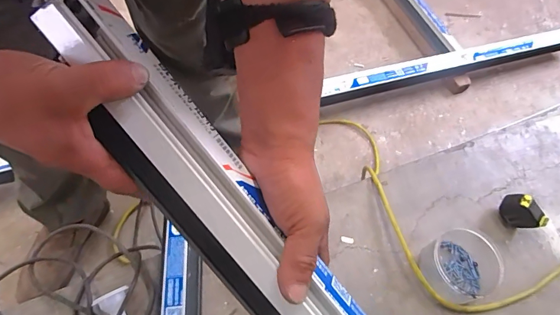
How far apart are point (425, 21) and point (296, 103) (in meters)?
1.266

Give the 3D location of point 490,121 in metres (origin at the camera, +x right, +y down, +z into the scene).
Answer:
(0.660, -0.113, 1.251)

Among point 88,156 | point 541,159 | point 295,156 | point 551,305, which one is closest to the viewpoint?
point 88,156

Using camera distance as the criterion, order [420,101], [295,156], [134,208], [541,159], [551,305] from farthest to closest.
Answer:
1. [420,101]
2. [134,208]
3. [541,159]
4. [551,305]
5. [295,156]

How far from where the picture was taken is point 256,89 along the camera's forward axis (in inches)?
12.07

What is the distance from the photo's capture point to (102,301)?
56.8cm

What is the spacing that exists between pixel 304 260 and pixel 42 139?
0.626ft

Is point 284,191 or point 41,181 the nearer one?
point 284,191

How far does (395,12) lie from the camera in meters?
1.429

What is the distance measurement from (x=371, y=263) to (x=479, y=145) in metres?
0.367

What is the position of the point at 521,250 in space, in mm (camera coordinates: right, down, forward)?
(430, 166, 713)

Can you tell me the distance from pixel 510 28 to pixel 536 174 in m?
1.029

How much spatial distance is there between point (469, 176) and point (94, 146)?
0.719 metres

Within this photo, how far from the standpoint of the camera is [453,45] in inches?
50.95

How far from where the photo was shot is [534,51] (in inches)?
55.73

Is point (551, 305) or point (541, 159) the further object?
point (541, 159)

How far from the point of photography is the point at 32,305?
57.5 centimetres

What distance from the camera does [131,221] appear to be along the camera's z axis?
0.950 metres

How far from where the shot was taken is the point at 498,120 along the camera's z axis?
1.253 meters

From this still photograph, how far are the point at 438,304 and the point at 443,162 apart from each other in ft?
0.917

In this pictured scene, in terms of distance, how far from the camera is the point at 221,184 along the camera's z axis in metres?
0.303

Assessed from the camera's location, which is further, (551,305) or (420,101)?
(420,101)

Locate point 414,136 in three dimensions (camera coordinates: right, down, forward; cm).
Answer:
(40.0, -6.2, 118.3)
